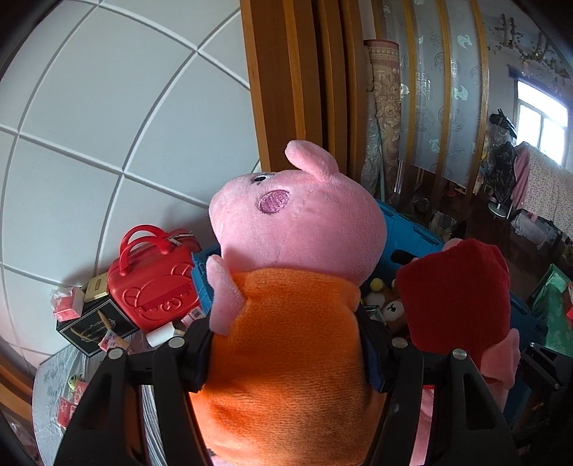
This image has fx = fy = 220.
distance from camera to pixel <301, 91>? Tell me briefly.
The camera is 21.9 inches from pixel <301, 91>.

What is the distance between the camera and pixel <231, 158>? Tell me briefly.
Looks like 27.2 inches.

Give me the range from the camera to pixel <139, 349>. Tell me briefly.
Around 20.3 inches.

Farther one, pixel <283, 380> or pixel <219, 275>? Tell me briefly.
Farther: pixel <219, 275>

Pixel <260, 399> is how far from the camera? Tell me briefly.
2.5 inches.

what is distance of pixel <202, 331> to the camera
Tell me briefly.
Roughly 3.2 inches from the viewpoint.

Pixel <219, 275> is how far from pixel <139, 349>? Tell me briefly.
Best guess: 26.9 inches.

